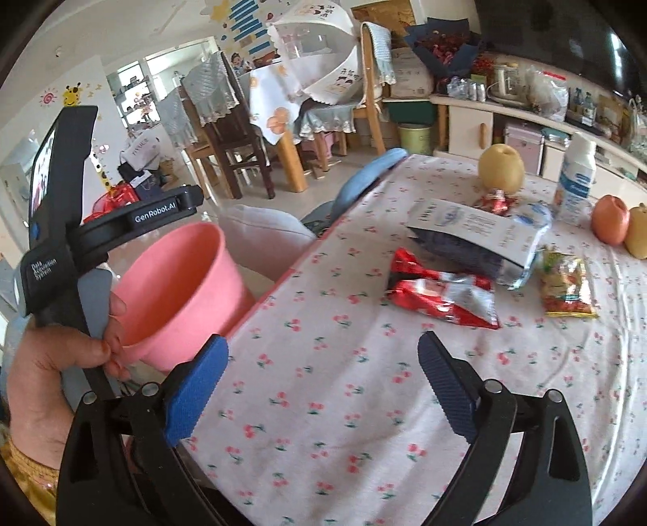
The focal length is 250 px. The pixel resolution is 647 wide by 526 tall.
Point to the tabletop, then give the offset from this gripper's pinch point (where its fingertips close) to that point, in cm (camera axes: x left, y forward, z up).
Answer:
[324, 384], offset (0.2, 5.4, -5.7)

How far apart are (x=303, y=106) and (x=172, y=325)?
4.691 ft

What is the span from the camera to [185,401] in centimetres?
6.8

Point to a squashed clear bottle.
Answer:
(526, 246)

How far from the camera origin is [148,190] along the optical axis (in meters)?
2.279

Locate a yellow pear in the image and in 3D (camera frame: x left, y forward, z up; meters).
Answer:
[502, 165], at (-0.252, 0.267, 0.146)

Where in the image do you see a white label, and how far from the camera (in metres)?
[469,234], 0.189 metres

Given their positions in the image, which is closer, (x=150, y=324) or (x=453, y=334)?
(x=453, y=334)

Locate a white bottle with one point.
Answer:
(576,177)

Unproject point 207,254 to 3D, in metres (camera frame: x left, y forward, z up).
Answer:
(0.180, 0.350, 0.020)

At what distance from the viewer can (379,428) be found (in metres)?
0.149

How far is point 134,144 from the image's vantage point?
6.621 ft

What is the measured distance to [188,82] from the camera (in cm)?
93.8

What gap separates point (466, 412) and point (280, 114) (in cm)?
134.7

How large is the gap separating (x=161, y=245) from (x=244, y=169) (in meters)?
1.768

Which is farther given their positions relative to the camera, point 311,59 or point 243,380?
point 311,59

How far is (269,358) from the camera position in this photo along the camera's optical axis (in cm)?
21.1

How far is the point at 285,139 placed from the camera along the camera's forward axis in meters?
1.204

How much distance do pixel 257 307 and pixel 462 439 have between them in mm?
232

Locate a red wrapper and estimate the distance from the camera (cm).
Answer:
(441, 293), 19.0 cm

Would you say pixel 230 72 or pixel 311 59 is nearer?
pixel 230 72

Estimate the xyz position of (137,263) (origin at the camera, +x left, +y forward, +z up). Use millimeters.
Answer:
(294, 308, 7)

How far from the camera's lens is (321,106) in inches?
47.45
